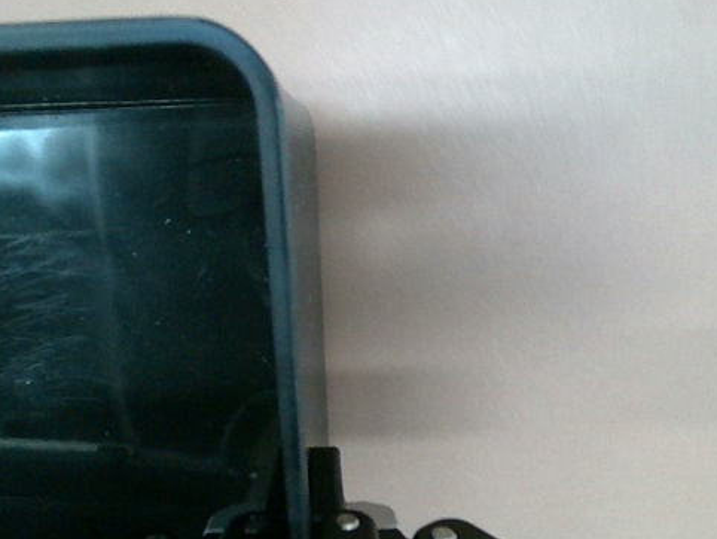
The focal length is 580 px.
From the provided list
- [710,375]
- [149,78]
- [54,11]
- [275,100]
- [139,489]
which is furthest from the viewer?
[139,489]

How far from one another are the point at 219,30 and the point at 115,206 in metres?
0.138

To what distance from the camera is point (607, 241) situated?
20.6 centimetres

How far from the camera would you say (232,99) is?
0.630ft

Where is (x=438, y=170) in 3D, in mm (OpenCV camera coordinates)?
(28, -35, 202)

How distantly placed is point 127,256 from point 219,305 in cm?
3.9

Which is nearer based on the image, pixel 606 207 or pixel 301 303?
pixel 301 303

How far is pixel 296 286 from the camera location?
10.8cm

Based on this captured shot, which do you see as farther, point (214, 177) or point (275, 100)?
point (214, 177)

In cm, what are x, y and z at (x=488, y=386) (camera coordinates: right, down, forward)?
(5.0, 4.5, 22.1)

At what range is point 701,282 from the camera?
8.18 inches

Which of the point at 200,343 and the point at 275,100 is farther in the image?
the point at 200,343

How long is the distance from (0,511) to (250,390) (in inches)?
4.94

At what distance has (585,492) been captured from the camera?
0.756 feet

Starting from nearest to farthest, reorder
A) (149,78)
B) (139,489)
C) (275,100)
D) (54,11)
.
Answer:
1. (275,100)
2. (149,78)
3. (54,11)
4. (139,489)

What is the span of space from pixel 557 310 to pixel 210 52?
162 millimetres

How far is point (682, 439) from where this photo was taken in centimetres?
22.3

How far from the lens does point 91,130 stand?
0.201 m

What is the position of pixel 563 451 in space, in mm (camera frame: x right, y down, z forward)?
(80, 72, 227)

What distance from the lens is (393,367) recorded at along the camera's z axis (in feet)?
0.725

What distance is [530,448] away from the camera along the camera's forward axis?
0.745ft

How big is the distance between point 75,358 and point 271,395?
0.264 feet

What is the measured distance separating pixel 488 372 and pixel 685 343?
73 millimetres
